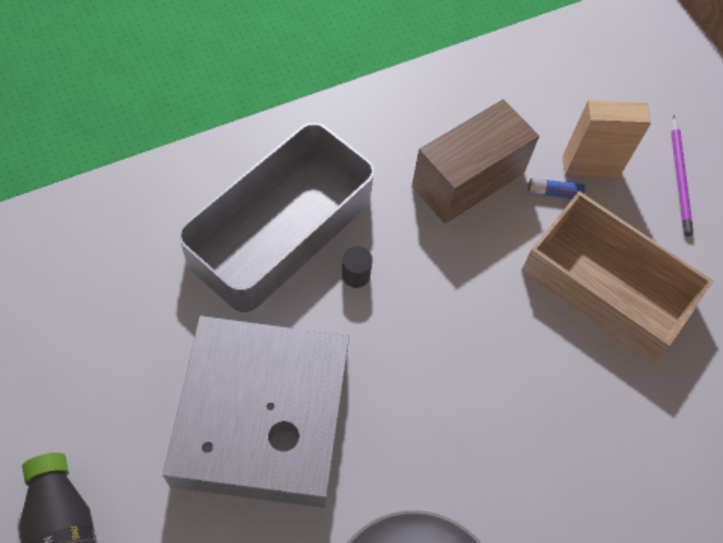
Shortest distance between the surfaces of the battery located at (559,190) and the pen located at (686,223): 0.091 m
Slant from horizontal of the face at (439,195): 90 degrees
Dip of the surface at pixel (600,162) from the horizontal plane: 90 degrees
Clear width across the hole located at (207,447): 0.008 m
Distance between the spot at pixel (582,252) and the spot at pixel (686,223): 0.103 m
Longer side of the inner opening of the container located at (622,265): 0.128 m
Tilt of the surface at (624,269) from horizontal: 0 degrees
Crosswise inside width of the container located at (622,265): 0.070 m
